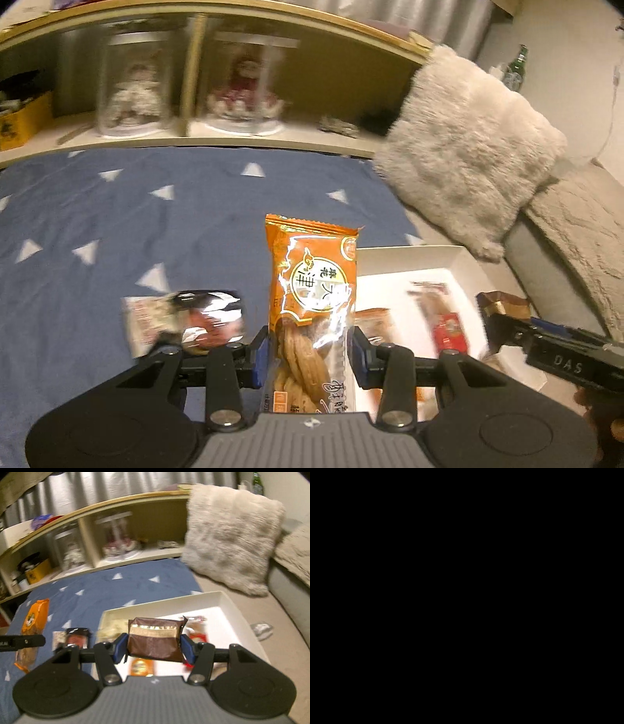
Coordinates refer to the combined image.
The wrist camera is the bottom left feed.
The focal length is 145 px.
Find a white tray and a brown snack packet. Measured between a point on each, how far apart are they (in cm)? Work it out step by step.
White tray: at (222, 598), depth: about 36.1 cm
Brown snack packet: at (155, 638), depth: about 13.0 cm
Difference across the image: about 19.0 cm
Depth difference = 36.1 - 13.0 = 23.1 cm
Total distance = sqrt(difference across the image^2 + depth difference^2) = sqrt(19.0^2 + 23.1^2) = 29.9 cm
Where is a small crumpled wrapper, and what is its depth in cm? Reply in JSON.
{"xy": [261, 629], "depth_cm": 30.4}
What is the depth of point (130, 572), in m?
0.556
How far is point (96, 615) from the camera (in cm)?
41.2
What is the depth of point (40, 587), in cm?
58.3
